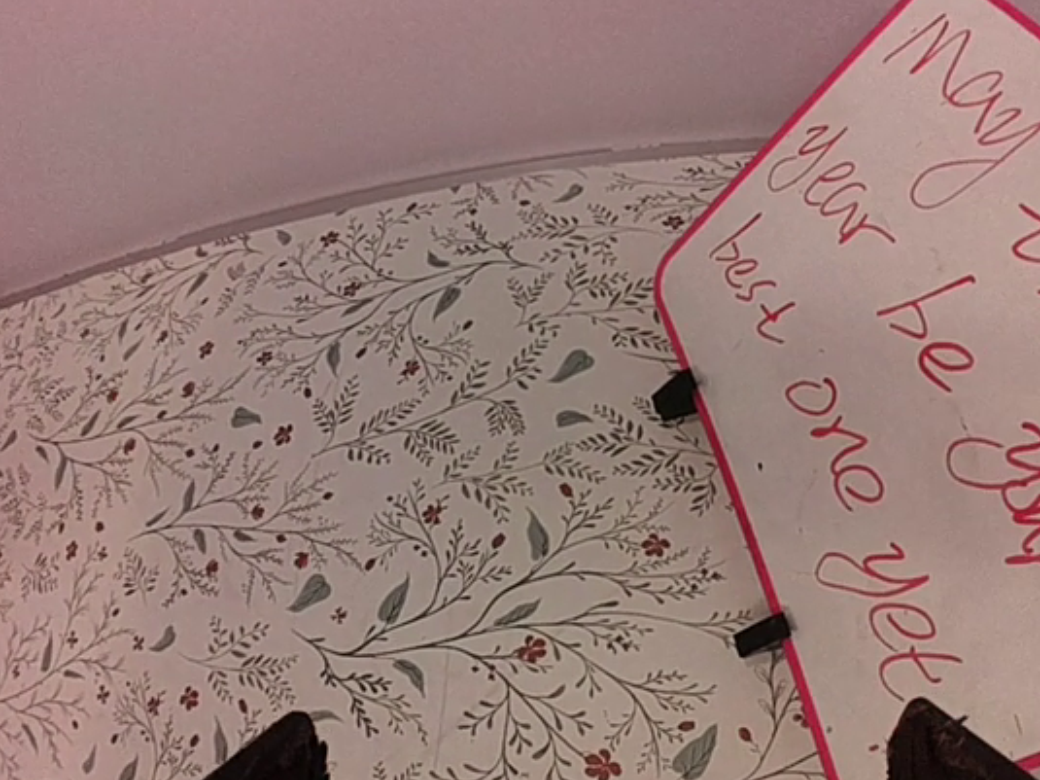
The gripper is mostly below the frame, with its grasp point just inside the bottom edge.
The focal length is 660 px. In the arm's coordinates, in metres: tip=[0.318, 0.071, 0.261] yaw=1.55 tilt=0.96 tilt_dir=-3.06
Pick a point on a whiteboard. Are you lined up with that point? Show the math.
Whiteboard: at (937, 314)
Spot straight below the gripper: (676, 752)
Gap right in the picture: about 0.135 m
Gap up in the picture: about 0.166 m
Picture right, in the arm's axes = (cos(yaw), sin(yaw)) = (cos(1.55), sin(1.55)) = (0.021, 1.000)
Picture up, in the arm's axes = (-sin(yaw), cos(yaw)) = (-1.000, 0.021)
Move = gap right * picture right + gap up * picture up = 0.135 * (0.021, 1.000) + 0.166 * (-1.000, 0.021) = (-0.163, 0.138) m
Target = tip + move = (0.318, 0.071) + (-0.163, 0.138) = (0.155, 0.209) m
Distance to move = sqrt((-0.163)^2 + 0.138^2) = 0.214 m
Lined up (within 0.02 m)? 0.214 >= 0.02, so no
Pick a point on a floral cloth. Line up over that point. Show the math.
Floral cloth: at (343, 469)
Spot straight below the gripper: (676, 752)
Gap right in the picture: about -0.212 m
Gap up in the picture: about 0.179 m
Picture right, in the arm's axes = (cos(yaw), sin(yaw)) = (cos(1.55), sin(1.55)) = (0.021, 1.000)
Picture up, in the arm's axes = (-sin(yaw), cos(yaw)) = (-1.000, 0.021)
Move = gap right * picture right + gap up * picture up = -0.212 * (0.021, 1.000) + 0.179 * (-1.000, 0.021) = (-0.183, -0.208) m
Target = tip + move = (0.318, 0.071) + (-0.183, -0.208) = (0.135, -0.137) m
Distance to move = sqrt((-0.183)^2 + (-0.208)^2) = 0.277 m
Lined up already (within 0.02 m)? 0.277 >= 0.02, so no
